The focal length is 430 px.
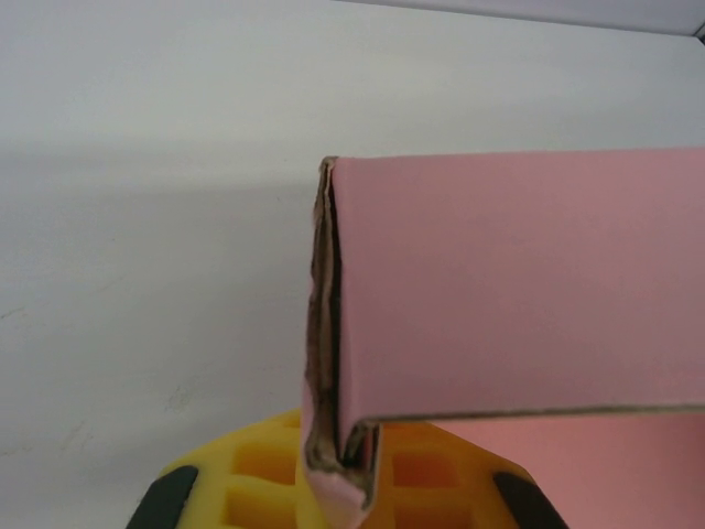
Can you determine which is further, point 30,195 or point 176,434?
point 30,195

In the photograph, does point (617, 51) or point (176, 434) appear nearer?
point (176, 434)

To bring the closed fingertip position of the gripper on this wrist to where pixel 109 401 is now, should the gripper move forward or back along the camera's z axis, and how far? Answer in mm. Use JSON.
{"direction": "forward", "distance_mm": 121}

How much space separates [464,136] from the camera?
38.2 centimetres

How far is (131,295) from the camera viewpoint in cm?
24.4

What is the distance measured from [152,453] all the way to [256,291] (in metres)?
0.101

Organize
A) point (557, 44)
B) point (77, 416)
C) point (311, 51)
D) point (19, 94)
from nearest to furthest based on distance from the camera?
point (77, 416)
point (19, 94)
point (311, 51)
point (557, 44)

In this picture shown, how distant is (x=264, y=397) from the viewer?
23.2 cm

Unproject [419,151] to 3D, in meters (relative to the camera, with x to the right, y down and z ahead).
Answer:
(0.058, -0.094, 0.358)

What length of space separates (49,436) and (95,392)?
0.026 metres

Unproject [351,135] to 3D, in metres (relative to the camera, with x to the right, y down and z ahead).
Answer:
(0.002, -0.105, 0.350)

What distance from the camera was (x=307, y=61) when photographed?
386 millimetres

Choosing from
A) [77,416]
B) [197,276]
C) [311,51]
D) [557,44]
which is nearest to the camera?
[77,416]

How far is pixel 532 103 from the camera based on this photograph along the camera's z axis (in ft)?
1.420

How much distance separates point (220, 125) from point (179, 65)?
0.073 meters

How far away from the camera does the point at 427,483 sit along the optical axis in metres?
0.071

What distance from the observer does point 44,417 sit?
20.5 cm

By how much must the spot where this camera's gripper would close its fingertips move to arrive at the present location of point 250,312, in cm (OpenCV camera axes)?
(-6.0, -0.6, 16.2)

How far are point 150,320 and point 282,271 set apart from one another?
81mm

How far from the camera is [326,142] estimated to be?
33.9 centimetres

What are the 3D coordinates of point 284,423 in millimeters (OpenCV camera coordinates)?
(-12, 29, 80)

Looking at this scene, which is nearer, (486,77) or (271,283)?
(271,283)

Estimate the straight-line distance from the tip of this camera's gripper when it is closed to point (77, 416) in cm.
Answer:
18.1

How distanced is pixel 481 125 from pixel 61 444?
0.386 metres

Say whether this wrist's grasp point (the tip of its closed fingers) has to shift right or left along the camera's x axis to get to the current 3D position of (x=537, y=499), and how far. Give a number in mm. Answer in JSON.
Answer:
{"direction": "right", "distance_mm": 23}

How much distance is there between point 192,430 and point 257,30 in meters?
0.346

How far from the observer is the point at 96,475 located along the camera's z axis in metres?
0.198
